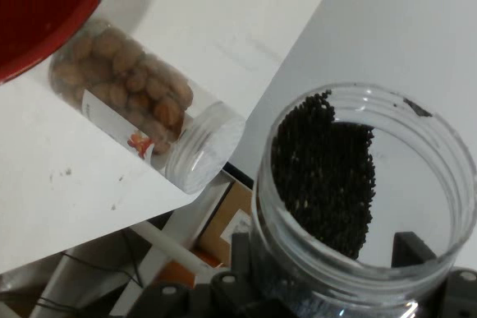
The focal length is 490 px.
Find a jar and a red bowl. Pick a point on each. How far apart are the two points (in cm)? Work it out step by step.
Jar: at (133, 94), depth ≈ 31.5 cm
Red bowl: at (24, 30), depth ≈ 22.0 cm
Offset in the image plane ≈ 2.8 cm
Depth offset = 31.5 - 22.0 = 9.5 cm
Total distance = sqrt(offset in the image plane^2 + depth offset^2) = sqrt(2.8^2 + 9.5^2) = 9.9 cm
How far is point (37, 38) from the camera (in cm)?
22.3
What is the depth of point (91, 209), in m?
0.513
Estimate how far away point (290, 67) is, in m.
0.971
